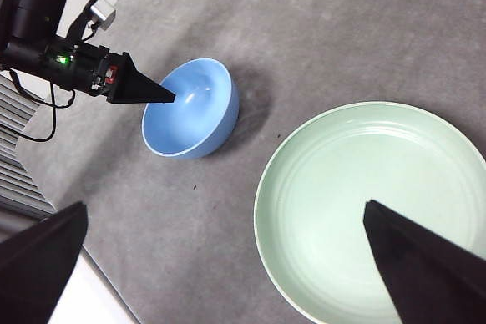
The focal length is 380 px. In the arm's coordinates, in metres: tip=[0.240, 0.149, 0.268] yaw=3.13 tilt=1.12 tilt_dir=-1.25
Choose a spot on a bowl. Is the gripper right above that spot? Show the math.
Bowl: at (188, 128)
Spot straight below the gripper: (403, 323)
Error right in the image ≈ -0.200 m
Error up in the image ≈ 0.241 m
Image right, in the arm's axes = (cos(yaw), sin(yaw)) = (cos(3.13), sin(3.13)) = (-1.000, 0.012)
Image up, in the arm's axes = (-sin(yaw), cos(yaw)) = (-0.012, -1.000)
Move = error right × image right + error up × image up = -0.200 × (-1.000, 0.012) + 0.241 × (-0.012, -1.000) = (0.197, -0.243) m
New position = tip + move = (0.240, 0.149) + (0.197, -0.243) = (0.437, -0.094) m
Distance to move = √(0.197² + (-0.243)²) = 0.313 m
Lined up (within 0.02 m)? 0.313 ≥ 0.02, so no
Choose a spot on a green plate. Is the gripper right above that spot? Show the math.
Green plate: at (392, 153)
Spot straight below the gripper: (403, 323)
Error right in the image ≈ 0.027 m, ignoring height (the point only appears left of the landing spot because of the viewpoint)
Error up in the image ≈ 0.135 m
Image right, in the arm's axes = (cos(yaw), sin(yaw)) = (cos(3.13), sin(3.13)) = (-1.000, 0.012)
Image up, in the arm's axes = (-sin(yaw), cos(yaw)) = (-0.012, -1.000)
Move = error right × image right + error up × image up = 0.027 × (-1.000, 0.012) + 0.135 × (-0.012, -1.000) = (-0.029, -0.135) m
New position = tip + move = (0.240, 0.149) + (-0.029, -0.135) = (0.211, 0.014) m
Distance to move = √((-0.029)² + (-0.135)²) = 0.138 m
Lined up (within 0.02 m)? 0.138 ≥ 0.02, so no
